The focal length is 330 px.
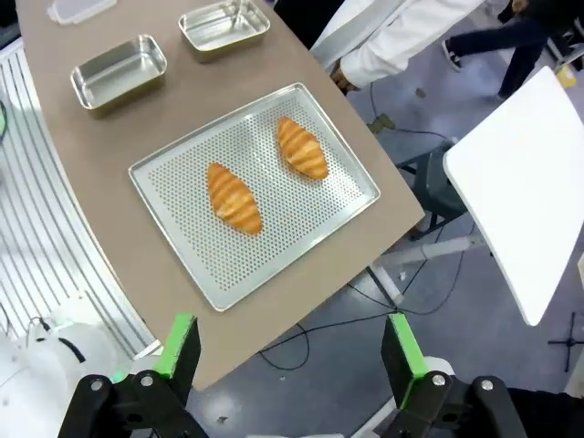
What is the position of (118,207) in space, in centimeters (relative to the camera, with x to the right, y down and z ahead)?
(-31.4, -3.2, 53.8)

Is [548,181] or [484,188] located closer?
[484,188]

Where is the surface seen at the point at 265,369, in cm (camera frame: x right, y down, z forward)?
(-12.0, 64.8, 139.3)

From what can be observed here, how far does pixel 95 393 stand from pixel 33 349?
0.45 m

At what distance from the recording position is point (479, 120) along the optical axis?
2.15 meters

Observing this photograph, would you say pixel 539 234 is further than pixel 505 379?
No

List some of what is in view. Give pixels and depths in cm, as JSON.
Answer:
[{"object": "person", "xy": [388, 44], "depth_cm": 65.9}]

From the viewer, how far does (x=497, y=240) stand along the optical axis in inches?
31.01

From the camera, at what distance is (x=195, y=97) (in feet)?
2.03

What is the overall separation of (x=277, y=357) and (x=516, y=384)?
1.83 meters

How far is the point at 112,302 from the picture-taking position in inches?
24.43

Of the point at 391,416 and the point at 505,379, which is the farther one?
the point at 505,379

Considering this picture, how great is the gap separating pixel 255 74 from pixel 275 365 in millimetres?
1215

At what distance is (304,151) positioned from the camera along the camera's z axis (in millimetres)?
608

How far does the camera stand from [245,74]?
0.66m

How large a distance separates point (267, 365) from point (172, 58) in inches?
50.02

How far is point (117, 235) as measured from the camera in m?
0.53

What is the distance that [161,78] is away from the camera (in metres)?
0.56
